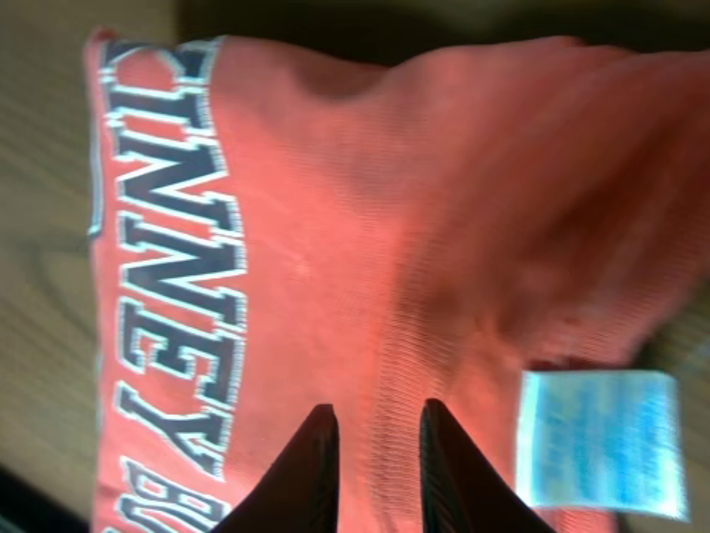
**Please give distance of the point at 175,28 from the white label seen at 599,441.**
19.1 cm.

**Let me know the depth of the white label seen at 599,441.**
10.9 cm.

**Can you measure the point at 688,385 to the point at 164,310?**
16.5 cm.

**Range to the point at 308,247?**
12.1 cm.

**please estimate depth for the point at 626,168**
9.6 cm.

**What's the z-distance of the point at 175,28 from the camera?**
17.9 cm.

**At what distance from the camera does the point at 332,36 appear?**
15.8 cm.

